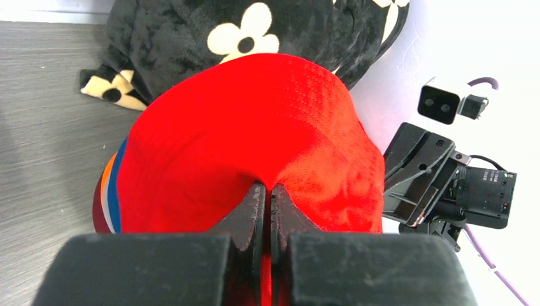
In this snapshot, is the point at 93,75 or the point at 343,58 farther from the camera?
the point at 343,58

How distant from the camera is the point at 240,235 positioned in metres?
0.076

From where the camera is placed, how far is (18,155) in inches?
15.22

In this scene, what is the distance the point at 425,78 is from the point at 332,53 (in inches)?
12.75

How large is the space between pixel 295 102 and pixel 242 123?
1.34 inches

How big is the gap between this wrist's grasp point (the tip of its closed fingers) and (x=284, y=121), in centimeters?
3.8

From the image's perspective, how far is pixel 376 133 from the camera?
82.2 centimetres

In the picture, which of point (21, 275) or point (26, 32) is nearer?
point (21, 275)

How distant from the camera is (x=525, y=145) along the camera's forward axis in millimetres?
588

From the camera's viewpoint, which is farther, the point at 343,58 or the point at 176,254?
the point at 343,58

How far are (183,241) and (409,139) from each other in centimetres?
31.3

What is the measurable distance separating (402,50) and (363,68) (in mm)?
161

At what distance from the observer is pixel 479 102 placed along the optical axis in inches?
11.02

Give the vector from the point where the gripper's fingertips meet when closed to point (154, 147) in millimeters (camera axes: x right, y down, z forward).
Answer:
(-63, -22, 7)

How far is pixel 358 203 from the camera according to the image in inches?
7.21

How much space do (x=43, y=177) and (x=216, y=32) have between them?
329 mm

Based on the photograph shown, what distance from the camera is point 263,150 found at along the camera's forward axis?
0.140 m

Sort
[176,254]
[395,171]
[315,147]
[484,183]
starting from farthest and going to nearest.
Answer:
1. [484,183]
2. [395,171]
3. [315,147]
4. [176,254]

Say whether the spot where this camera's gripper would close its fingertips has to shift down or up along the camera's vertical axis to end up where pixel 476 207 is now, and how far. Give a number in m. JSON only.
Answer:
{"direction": "down", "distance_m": 0.047}

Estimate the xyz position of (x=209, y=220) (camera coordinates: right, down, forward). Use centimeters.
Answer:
(-3.2, 3.5, 14.7)

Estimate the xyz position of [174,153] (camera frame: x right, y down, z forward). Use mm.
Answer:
(-53, -1, 152)

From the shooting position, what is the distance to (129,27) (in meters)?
0.409

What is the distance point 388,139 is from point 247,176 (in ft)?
2.488

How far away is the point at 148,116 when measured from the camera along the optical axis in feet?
0.528

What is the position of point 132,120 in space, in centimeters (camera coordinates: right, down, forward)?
(-24.6, -6.2, 49.1)

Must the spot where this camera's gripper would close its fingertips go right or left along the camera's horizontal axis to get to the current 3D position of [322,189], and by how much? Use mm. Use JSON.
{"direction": "right", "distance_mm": 32}

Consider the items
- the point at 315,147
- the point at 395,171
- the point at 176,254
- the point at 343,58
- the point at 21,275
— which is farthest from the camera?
the point at 343,58
